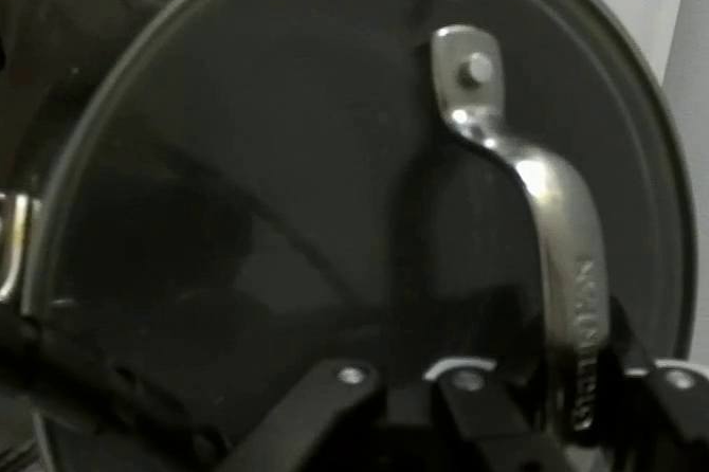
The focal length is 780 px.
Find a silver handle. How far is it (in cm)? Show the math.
Location: (466, 52)
Edge pixels: (468, 26), (596, 368)
Size in pixels = √((596 - 468)² + (368 - 26)²) = 365 px
True size ≈ 7.4 cm
Distance from the camera = focal length · true size / size in pixels = 780 · 7.4 / 365 = 15.8 cm
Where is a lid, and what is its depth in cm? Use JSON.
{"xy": [277, 229], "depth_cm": 16.4}
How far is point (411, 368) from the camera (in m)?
0.182
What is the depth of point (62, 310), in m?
0.139
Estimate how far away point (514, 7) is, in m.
0.170
